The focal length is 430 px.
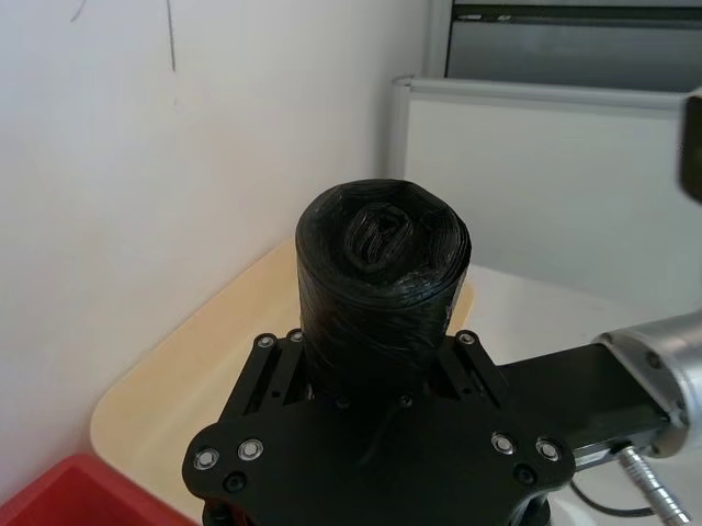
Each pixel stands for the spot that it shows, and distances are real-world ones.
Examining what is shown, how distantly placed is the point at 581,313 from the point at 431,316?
1.954ft

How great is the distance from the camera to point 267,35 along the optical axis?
424 millimetres

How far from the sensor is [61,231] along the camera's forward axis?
0.988 ft

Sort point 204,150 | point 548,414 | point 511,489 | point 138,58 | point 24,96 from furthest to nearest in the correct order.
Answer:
point 204,150
point 138,58
point 24,96
point 548,414
point 511,489

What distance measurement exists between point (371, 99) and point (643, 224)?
48.3cm

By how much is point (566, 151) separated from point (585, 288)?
0.253 meters

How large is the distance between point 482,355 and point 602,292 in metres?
0.738

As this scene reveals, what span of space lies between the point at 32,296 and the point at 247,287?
0.800 feet

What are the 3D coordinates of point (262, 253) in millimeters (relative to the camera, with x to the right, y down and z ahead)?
(-108, -13, 536)

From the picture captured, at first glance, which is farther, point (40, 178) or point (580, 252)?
point (580, 252)

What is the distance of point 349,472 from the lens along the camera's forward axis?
100mm

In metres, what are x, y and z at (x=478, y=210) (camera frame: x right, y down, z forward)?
(0.231, -0.096, 0.773)

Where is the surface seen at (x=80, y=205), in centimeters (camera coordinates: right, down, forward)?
(-19.3, -4.2, 30.7)

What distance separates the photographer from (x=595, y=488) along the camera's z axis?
1.294 ft

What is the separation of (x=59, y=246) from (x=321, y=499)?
0.295 m

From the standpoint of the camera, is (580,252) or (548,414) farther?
(580,252)

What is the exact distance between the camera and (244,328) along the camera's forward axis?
0.530 meters

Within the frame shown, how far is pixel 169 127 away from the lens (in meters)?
0.353

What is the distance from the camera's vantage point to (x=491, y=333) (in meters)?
0.562

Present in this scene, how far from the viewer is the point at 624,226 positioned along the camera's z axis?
27.61 inches

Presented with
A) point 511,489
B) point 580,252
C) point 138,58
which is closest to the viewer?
point 511,489

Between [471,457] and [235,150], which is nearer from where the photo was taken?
[471,457]

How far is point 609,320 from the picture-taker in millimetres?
604
